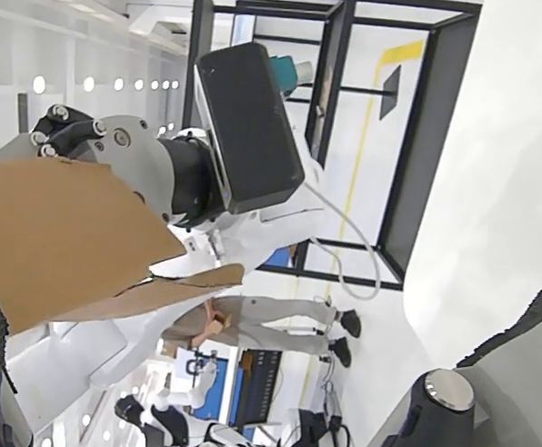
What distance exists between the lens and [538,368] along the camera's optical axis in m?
0.087

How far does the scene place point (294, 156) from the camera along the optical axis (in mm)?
175

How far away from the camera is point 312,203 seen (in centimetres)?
34.1

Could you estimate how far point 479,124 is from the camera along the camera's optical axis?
44.2cm

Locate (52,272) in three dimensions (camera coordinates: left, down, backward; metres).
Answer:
(0.088, 0.021, -0.161)

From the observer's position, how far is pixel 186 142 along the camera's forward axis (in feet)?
0.920

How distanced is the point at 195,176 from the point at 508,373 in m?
0.213

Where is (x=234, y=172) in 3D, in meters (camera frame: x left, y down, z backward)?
(0.017, -0.019, -0.173)

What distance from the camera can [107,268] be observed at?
17.5cm

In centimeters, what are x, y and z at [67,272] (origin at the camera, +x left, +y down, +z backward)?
(8.4, 2.1, -16.5)

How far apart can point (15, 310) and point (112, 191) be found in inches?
2.72

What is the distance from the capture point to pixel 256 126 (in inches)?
6.90

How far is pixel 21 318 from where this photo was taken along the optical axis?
0.482ft

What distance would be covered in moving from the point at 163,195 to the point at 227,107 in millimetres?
95

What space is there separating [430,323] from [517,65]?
0.251m

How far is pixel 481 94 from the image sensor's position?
1.463ft

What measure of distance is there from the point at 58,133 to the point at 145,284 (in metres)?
0.100
